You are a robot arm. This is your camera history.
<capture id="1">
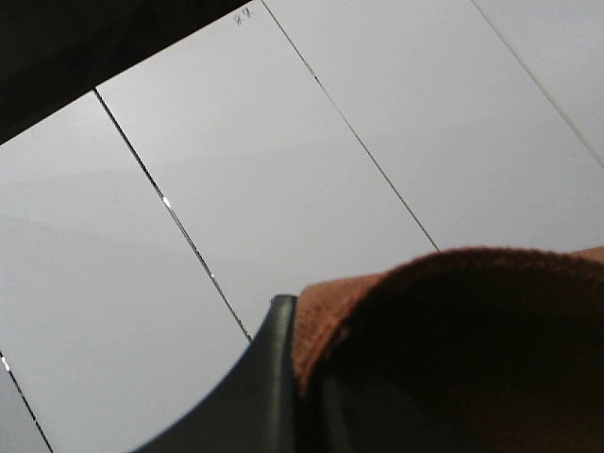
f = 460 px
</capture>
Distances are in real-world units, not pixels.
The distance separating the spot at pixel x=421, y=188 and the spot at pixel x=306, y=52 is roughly 36.9 cm.
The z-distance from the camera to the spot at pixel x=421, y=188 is 95.6 cm.
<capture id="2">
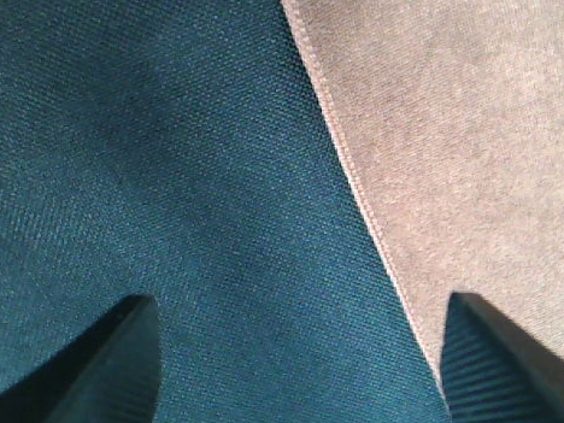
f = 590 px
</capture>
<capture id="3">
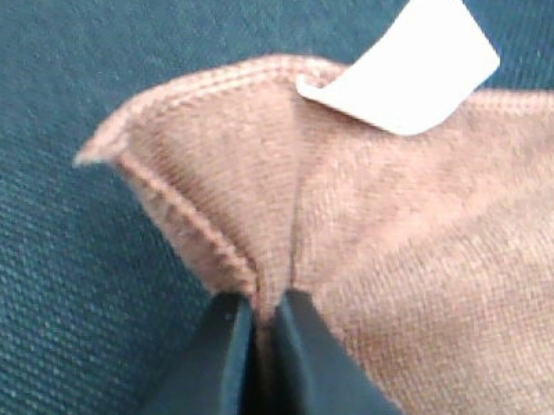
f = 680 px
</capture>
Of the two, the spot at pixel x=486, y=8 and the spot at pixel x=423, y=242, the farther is the spot at pixel x=486, y=8.
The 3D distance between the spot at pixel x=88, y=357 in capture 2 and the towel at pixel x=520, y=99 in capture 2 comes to 18.7 cm.
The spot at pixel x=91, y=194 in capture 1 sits 88.4 cm from the camera.
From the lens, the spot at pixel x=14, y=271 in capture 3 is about 15.1 cm away.
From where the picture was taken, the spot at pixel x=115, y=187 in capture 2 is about 21.8 cm away.
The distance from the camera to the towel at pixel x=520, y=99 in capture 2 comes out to 22.2 cm.
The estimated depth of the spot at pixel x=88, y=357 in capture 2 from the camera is 9.3 cm.
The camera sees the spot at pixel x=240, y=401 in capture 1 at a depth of 7.2 cm.
